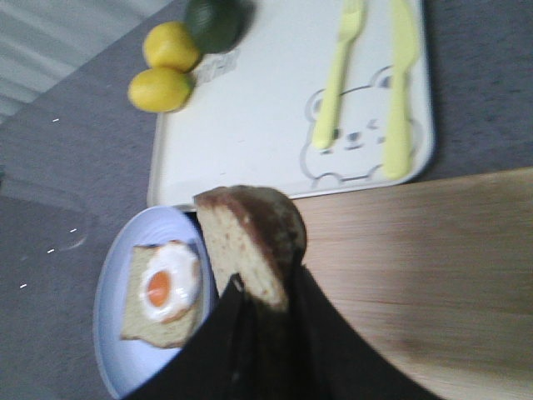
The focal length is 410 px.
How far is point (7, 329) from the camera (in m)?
0.804
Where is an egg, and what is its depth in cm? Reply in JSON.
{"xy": [169, 289], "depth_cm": 40.2}
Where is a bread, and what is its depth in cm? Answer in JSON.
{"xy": [252, 225], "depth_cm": 10.2}
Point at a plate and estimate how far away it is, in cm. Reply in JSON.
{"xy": [128, 362], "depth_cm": 48.3}
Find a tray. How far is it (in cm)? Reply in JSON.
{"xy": [243, 129], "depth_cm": 45.2}
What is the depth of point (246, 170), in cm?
43.3
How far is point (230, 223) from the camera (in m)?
0.111
